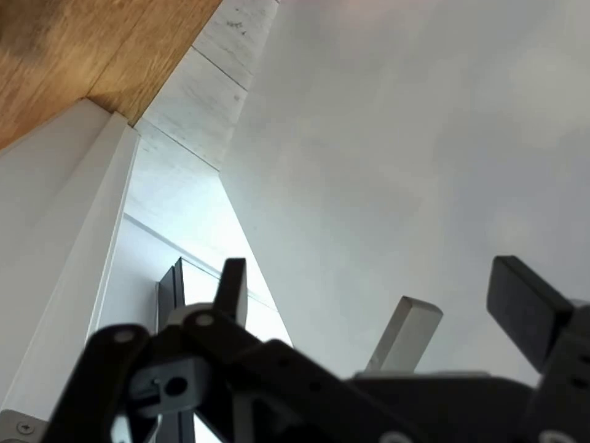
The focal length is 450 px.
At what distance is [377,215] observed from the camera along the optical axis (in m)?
0.448

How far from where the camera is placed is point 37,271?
342 millimetres

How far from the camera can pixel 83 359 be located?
9.8 cm

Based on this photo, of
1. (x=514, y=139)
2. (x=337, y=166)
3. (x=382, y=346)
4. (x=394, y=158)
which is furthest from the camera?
(x=337, y=166)

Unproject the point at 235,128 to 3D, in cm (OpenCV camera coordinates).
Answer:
(-15.4, -23.8, 115.1)

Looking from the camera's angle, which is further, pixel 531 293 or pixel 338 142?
pixel 338 142

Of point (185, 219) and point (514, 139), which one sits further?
point (185, 219)

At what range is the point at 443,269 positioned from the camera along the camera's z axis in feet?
1.150

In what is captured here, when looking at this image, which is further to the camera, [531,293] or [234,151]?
[234,151]

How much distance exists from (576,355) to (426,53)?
39.6 centimetres

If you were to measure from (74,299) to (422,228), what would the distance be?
288 mm

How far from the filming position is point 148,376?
106mm

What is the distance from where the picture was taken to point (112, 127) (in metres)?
0.913

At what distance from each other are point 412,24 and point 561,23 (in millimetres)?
199

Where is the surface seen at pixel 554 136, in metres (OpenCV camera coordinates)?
(0.161, -0.052, 0.284)

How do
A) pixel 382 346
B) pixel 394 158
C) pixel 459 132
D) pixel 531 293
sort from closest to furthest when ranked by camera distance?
pixel 531 293, pixel 382 346, pixel 459 132, pixel 394 158

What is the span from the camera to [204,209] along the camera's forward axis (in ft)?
3.988

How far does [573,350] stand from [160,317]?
2.675 ft

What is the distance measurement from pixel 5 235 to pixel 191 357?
328 millimetres

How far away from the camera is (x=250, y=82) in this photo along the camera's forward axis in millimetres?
1120

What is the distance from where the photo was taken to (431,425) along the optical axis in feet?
0.272

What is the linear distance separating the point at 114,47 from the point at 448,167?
92.7cm

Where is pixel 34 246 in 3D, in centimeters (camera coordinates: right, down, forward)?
(-21.6, 2.1, 36.9)
